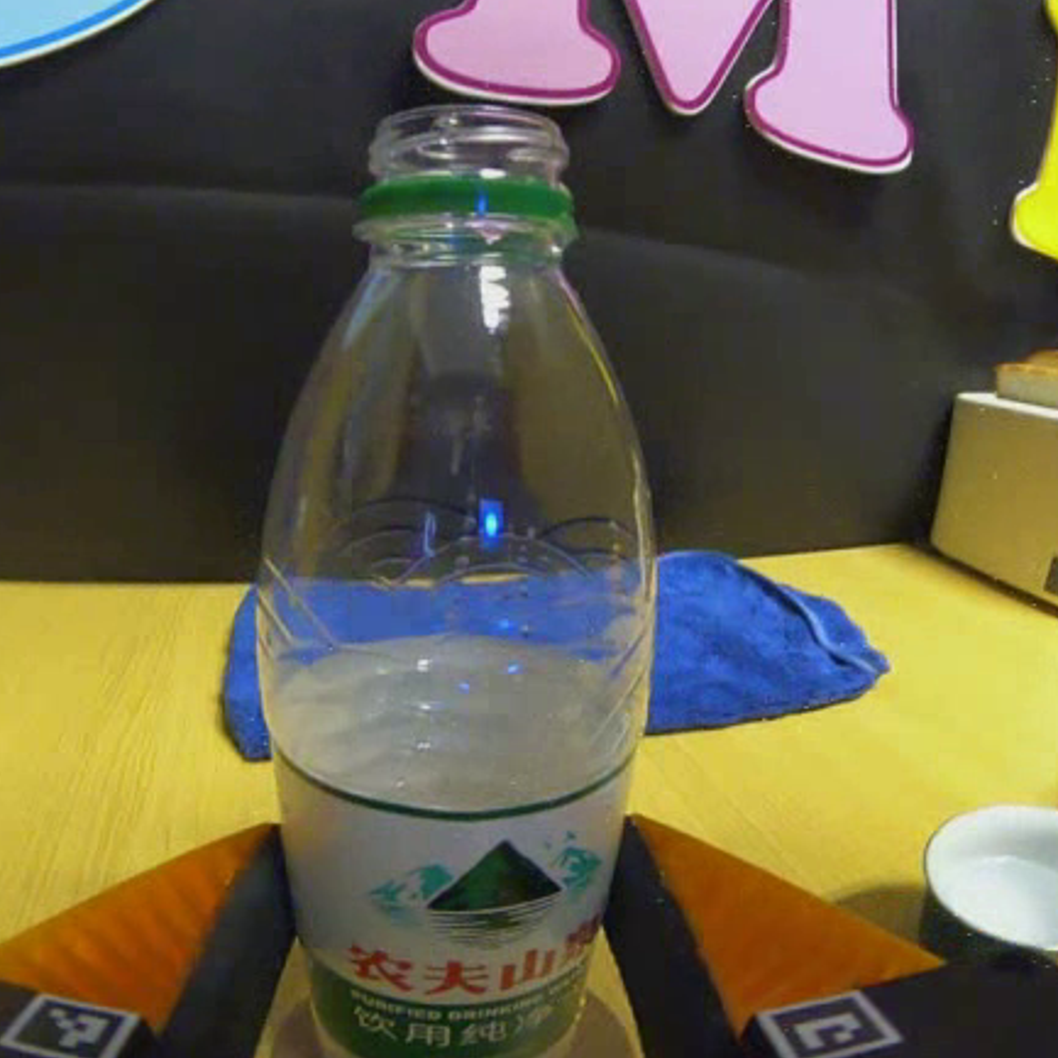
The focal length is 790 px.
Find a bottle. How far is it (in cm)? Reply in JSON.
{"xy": [458, 577], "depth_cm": 9.6}
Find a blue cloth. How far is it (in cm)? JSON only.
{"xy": [761, 646], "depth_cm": 39.1}
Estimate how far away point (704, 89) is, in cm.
39.7
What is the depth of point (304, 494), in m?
0.103
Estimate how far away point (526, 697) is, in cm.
9.7
